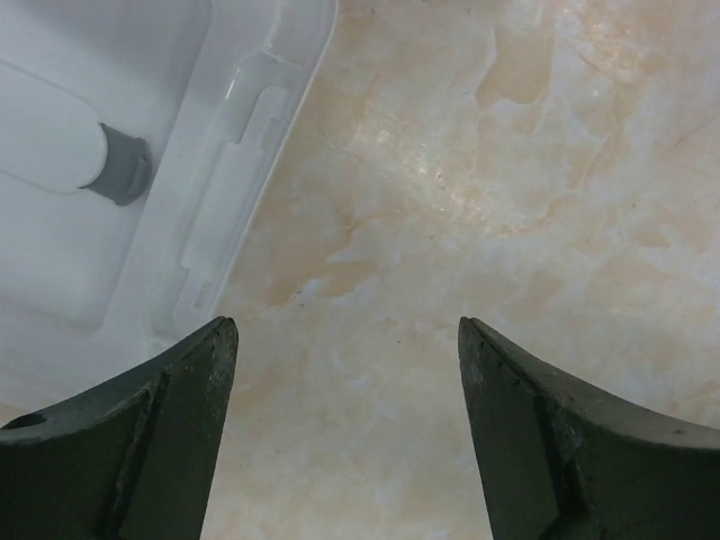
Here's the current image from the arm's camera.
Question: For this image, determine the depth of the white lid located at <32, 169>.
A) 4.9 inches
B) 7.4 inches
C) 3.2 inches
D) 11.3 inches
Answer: B) 7.4 inches

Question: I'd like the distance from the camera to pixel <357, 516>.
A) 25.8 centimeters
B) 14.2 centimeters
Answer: A) 25.8 centimeters

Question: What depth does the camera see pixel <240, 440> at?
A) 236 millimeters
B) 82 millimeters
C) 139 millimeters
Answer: A) 236 millimeters

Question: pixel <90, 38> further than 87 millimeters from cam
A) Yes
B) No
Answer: A) Yes

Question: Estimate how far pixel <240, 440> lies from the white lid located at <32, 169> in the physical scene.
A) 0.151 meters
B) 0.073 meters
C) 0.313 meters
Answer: A) 0.151 meters

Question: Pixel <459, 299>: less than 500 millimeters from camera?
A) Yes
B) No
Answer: A) Yes

